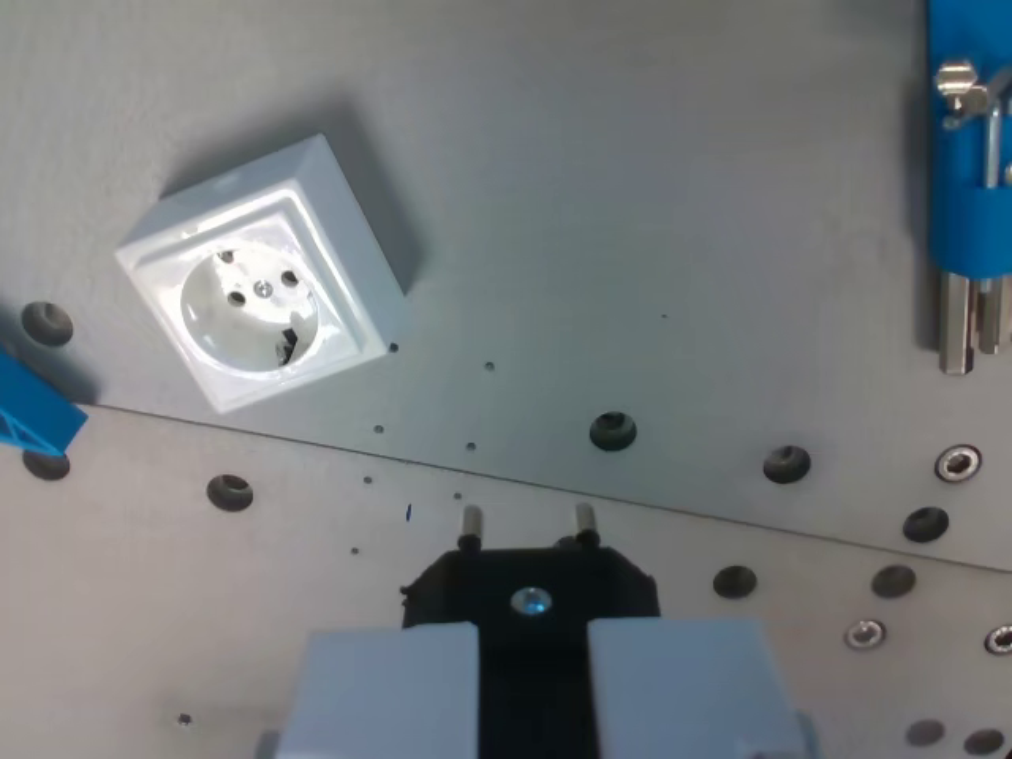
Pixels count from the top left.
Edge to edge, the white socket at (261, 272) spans 7.4cm.
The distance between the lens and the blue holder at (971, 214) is 30.9cm.
